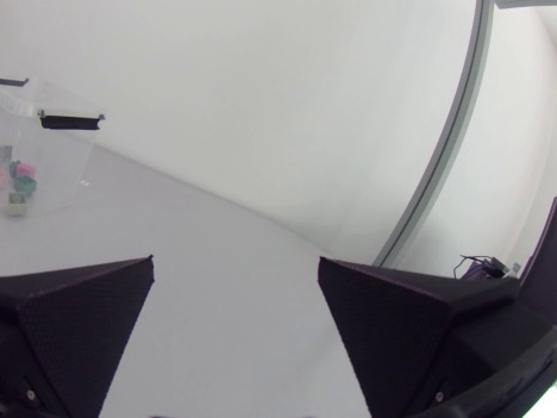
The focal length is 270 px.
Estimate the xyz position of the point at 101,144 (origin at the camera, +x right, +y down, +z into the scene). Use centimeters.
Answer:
(-53.0, -19.3, 67.7)

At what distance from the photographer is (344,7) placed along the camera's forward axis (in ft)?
2.176

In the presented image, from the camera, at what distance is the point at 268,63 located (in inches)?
27.30

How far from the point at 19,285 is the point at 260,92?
768 mm

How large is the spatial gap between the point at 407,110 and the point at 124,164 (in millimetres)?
919

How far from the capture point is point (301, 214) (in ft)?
2.899

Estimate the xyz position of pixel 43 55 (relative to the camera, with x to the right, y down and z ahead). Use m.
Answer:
(-0.738, -0.497, 0.513)

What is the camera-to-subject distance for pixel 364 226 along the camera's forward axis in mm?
951

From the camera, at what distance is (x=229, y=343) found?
1.005ft

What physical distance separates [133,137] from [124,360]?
26.27 inches

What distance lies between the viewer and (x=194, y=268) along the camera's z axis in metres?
0.415

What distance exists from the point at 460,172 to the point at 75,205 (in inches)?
50.63

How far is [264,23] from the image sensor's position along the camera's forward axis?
64.5 cm

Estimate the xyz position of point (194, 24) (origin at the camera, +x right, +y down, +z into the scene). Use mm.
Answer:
(-220, -522, 609)

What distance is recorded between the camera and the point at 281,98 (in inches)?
29.03

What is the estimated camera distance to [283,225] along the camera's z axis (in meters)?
0.887

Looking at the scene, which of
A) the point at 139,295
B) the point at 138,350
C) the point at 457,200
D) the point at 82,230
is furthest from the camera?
the point at 457,200

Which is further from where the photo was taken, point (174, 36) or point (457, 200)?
point (457, 200)

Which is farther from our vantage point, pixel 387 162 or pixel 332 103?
pixel 387 162

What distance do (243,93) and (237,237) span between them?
406 millimetres

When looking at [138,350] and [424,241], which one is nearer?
[138,350]

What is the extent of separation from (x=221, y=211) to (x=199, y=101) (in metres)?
0.317

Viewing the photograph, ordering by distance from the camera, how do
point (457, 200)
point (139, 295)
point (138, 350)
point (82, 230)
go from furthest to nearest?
point (457, 200)
point (82, 230)
point (138, 350)
point (139, 295)
